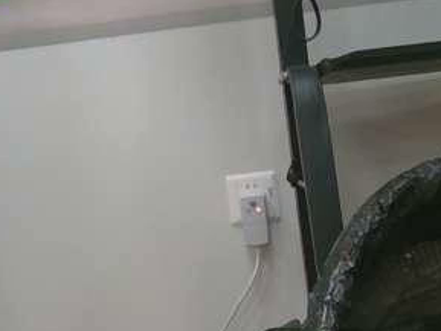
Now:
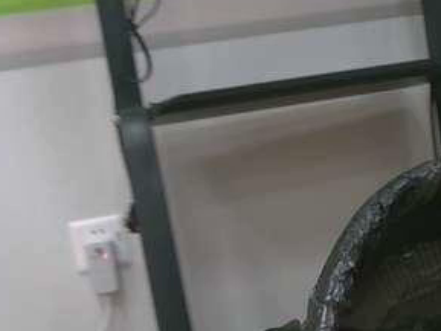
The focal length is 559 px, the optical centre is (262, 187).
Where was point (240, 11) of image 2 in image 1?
out of view
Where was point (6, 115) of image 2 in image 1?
[176, 70]
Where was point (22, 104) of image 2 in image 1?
[190, 61]
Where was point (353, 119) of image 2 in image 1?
out of view
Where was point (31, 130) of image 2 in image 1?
[197, 86]
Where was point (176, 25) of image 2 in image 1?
out of view
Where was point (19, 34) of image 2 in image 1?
out of view
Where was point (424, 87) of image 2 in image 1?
out of view
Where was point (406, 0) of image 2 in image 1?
out of view
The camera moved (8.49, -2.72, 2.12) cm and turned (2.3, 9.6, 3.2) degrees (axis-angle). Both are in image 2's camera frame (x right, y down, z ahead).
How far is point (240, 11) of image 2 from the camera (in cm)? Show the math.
Same point in image 1: out of view, so can't triangulate
Depth by eye ≈ 83.7 cm
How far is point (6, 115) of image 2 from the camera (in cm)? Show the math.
Same point in image 1: (176, 70)
Lens distortion: small
Without the rotation = (176, 70) rotated by (-2.3, -9.6, -3.2) degrees = (72, 97)
Parallax in x = 72 − 6 = 66 px
Pixels from centre = 72 − 262 = -190 px
Depth = (focal length × move right − pixels from centre × move ahead) ÷ parallax = (559 × 8.49 − (-190) × 2.12) ÷ 66 = (4745.91 − (-402.8)) ÷ 66 = 5148.71 ÷ 66 = 78.0 cm
